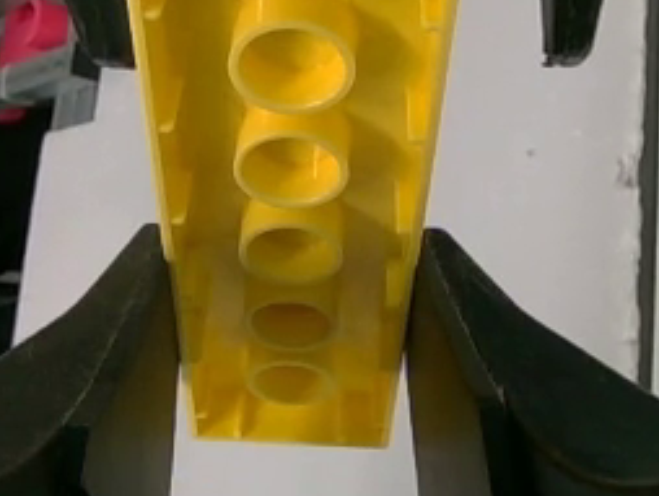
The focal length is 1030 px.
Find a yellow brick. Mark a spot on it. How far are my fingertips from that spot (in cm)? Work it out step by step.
Where the fingertips would meet: at (295, 249), depth ≈ 14.9 cm
Yellow brick: at (291, 22), depth ≈ 9.8 cm
Ahead = object depth − fingertip depth = 9.8 − 14.9 = -5.1 cm
Right of the fingertips ≈ 0.1 cm
Down from the fingertips ≈ -2.9 cm
Total distance = √(ahead² + right² + down²) = √((-5.1)² + 0.1² + (-2.9)²) = 5.9 cm
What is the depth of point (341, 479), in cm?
51.8
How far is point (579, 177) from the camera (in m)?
0.444
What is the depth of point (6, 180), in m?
1.096
